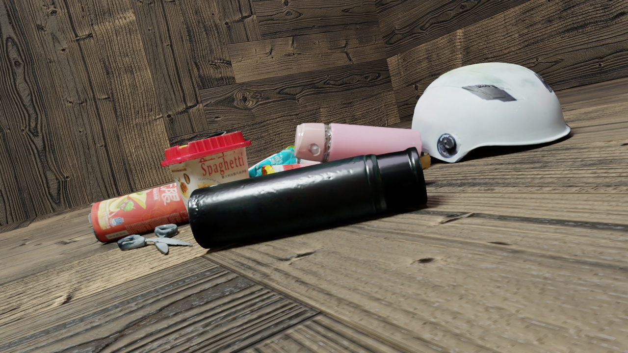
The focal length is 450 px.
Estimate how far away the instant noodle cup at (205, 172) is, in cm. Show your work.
Edges: (174, 179), (251, 142)
Actual size across the view ≈ 12.4 cm
Size in pixels = √((251 − 174)² + (179 − 142)²) = 85 px
Distance from the camera = focal length × actual size ÷ size in pixels = 450 × 12.4 ÷ 85 = 65.6 cm
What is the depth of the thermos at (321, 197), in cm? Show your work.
Edges: (188, 220), (423, 173)
Actual size across the view ≈ 26.0 cm
Size in pixels = √((423 − 188)² + (220 − 173)²) = 240 px
Distance from the camera = focal length × actual size ÷ size in pixels = 450 × 26.0 ÷ 240 = 48.8 cm
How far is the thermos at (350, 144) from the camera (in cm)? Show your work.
Edges: (295, 142), (421, 142)
Actual size across the view ≈ 20.6 cm
Size in pixels = 421 − 295 = 126 px
Distance from the camera = focal length × actual size ÷ size in pixels = 450 × 20.6 ÷ 126 = 73.6 cm
